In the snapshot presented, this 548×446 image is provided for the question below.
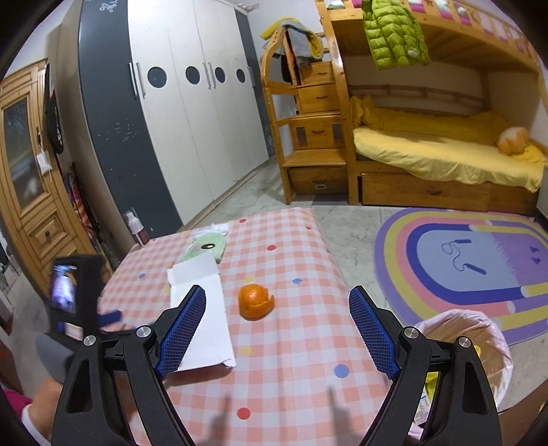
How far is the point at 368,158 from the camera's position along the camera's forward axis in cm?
107.3

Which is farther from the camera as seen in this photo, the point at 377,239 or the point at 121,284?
the point at 377,239

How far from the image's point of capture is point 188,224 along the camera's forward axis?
1.409 m

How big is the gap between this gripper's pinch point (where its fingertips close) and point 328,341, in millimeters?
109

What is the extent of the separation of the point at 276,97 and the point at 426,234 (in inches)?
93.69

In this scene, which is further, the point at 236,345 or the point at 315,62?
the point at 315,62

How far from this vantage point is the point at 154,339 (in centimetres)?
6.8

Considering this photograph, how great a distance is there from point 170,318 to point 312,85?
6.486 feet

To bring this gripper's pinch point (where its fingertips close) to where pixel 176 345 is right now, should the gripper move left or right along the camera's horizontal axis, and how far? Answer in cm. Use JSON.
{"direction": "left", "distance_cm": 4.4}

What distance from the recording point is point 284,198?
5.090ft

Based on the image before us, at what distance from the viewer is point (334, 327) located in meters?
0.207

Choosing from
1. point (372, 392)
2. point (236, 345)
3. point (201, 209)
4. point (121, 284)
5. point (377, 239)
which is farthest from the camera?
point (201, 209)

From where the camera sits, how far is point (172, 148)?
1.199m

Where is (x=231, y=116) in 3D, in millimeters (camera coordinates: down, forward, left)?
(-1085, 1725, 428)

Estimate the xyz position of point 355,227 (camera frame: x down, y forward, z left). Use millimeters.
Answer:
(-29, 1061, -415)

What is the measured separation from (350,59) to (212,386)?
280.3 cm

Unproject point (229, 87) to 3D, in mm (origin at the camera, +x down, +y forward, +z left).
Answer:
(-1389, 1632, 454)

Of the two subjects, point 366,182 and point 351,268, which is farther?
point 366,182

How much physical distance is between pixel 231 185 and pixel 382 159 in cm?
130.5

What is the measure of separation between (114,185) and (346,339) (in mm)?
1198

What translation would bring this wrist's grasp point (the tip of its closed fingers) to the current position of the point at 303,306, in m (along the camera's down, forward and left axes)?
(0.048, 0.105, -0.030)

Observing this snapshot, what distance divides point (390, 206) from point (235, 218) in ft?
3.391

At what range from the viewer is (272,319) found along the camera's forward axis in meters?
0.226

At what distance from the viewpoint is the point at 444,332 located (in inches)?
11.69

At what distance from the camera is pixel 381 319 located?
80mm

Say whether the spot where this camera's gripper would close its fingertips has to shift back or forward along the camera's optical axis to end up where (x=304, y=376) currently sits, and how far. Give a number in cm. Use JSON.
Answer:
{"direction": "forward", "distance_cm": 3.2}

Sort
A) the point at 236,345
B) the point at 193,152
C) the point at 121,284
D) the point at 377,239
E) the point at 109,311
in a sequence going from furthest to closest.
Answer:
the point at 193,152
the point at 377,239
the point at 121,284
the point at 109,311
the point at 236,345
